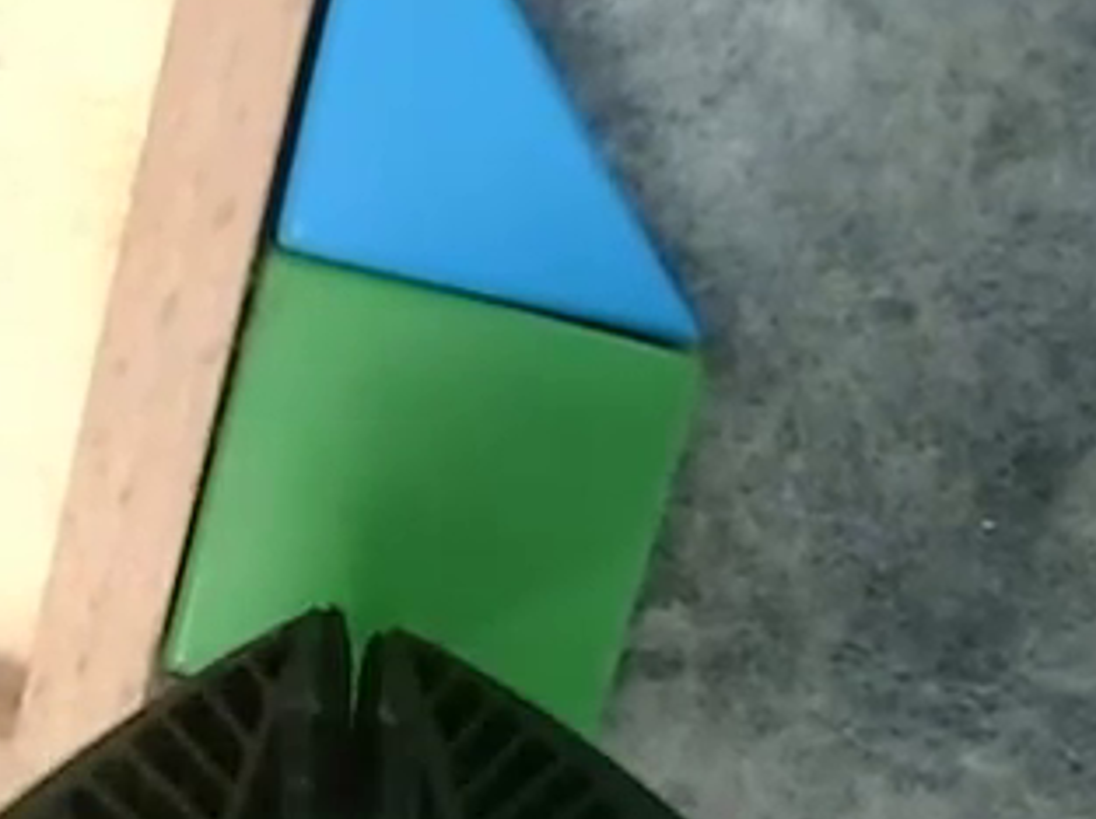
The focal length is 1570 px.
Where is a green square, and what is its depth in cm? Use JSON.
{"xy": [442, 484], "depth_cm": 12.5}
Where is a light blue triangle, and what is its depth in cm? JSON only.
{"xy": [449, 106], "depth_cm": 12.0}
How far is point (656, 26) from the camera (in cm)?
12.8
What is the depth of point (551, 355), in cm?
12.3
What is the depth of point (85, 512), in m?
0.125
